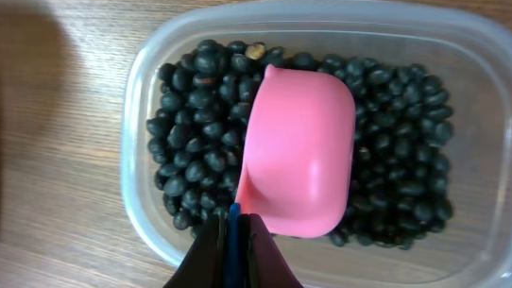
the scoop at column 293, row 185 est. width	46 mm
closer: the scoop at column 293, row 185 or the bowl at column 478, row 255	the scoop
